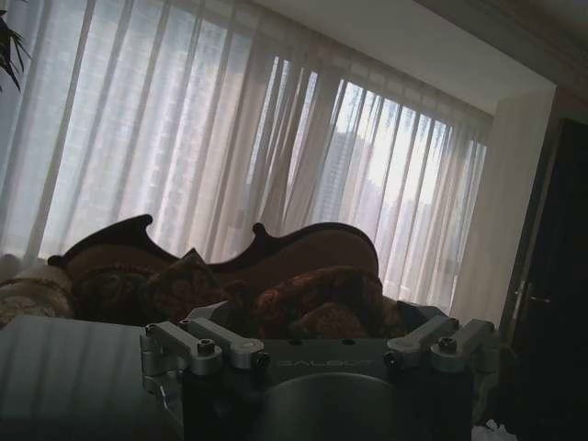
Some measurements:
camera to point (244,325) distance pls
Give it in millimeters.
The camera is 1601 mm from point (244,325).
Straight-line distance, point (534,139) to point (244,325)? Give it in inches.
Roughly 82.9 in.
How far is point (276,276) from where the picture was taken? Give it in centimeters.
The camera is 187.6 cm from point (276,276).
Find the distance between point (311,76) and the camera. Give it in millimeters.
The camera is 2583 mm from point (311,76).
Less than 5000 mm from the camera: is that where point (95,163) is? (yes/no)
Yes.
